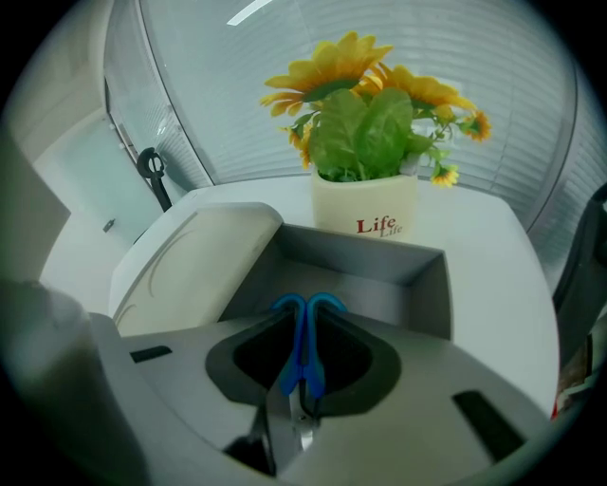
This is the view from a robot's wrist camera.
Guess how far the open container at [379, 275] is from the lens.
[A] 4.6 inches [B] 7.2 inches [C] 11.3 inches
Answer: A
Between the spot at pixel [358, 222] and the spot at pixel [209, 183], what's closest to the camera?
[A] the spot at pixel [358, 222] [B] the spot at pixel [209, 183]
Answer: A
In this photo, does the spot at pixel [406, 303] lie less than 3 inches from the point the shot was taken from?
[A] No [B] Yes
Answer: A
